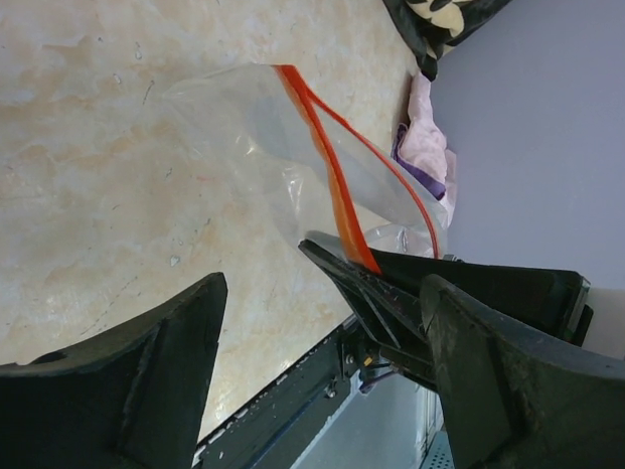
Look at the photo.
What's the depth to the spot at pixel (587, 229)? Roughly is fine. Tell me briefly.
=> The estimated depth of the spot at pixel (587, 229) from the camera is 27 in.
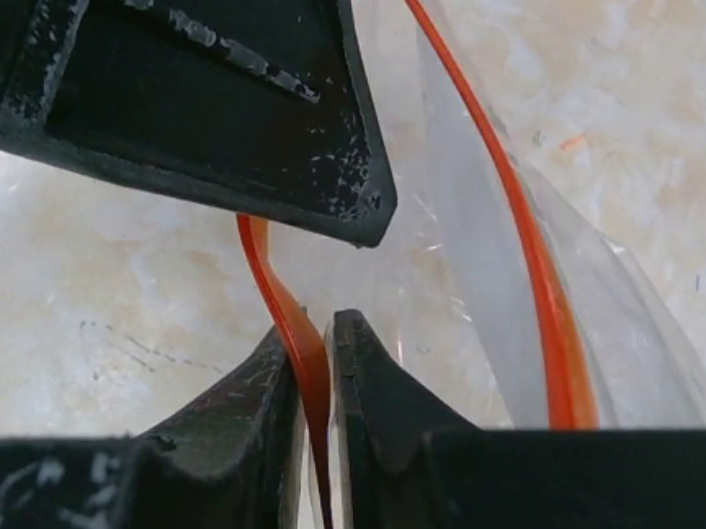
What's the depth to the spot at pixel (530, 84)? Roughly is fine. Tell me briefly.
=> The estimated depth of the spot at pixel (530, 84) from the camera is 12 in.
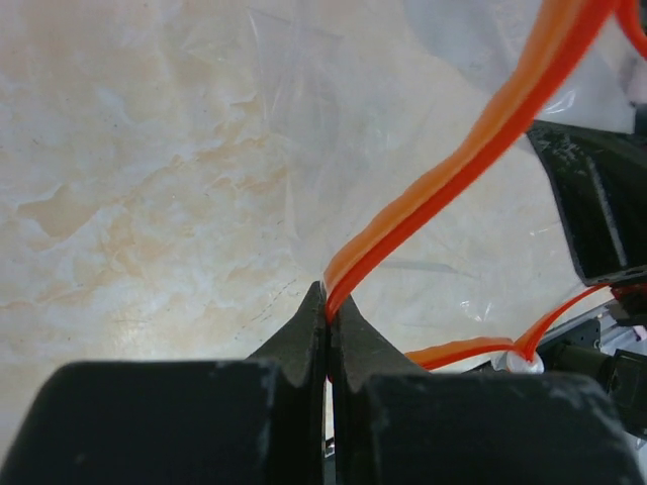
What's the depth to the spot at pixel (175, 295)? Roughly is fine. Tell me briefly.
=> The estimated depth of the spot at pixel (175, 295) from the camera is 11 in.
